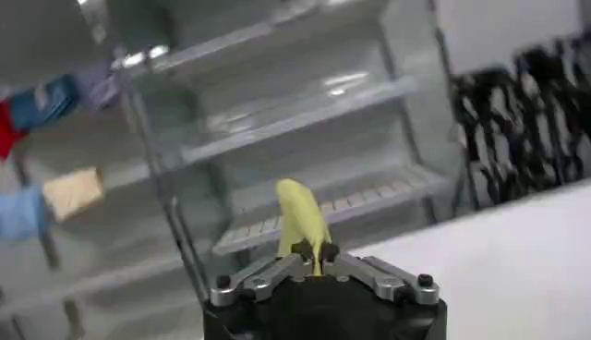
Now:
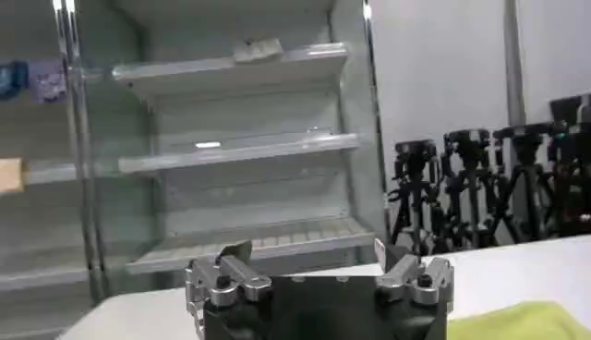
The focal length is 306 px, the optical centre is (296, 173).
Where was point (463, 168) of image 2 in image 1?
[537, 90]
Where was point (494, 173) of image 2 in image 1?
[574, 87]
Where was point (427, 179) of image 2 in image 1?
[497, 107]
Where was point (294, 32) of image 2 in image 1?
out of view
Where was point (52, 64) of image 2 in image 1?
[99, 68]
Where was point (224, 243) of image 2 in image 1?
[296, 212]
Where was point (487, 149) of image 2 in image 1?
[563, 61]
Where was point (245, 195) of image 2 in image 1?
[302, 161]
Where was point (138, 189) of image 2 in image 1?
[201, 174]
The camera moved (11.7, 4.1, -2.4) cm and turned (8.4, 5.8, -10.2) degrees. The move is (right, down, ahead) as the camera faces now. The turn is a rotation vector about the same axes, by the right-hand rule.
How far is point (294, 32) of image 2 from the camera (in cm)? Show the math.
Match in image 1: out of view, so can't triangulate
Depth ≈ 148.9 cm
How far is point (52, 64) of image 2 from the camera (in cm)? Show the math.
Match in image 1: (99, 68)
Lens distortion: small
Corrected for the turn = (99, 68) rotated by (-8.4, -5.8, 10.2) degrees = (82, 74)
Shift in x = 82 - 52 = 30 px
Pixels from centre = 82 - 296 = -214 px
Depth = (focal length × move right - pixels from centre × move ahead) / shift = (306 × 11.7 - (-214) × (-2.4)) / 30 = (3580.2 - 513.6) / 30 = 3066.6 / 30 = 102.2 cm
